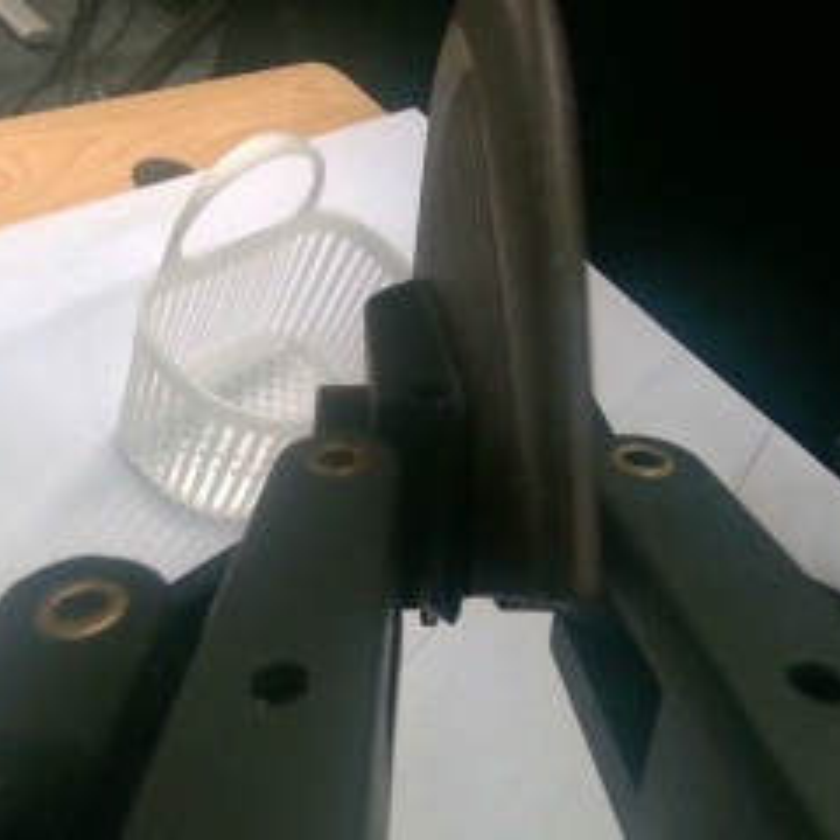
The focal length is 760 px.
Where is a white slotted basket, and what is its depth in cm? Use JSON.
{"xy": [250, 337], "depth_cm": 40.0}
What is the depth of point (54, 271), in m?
0.390
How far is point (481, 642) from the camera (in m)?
0.366
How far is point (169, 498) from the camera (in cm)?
34.3
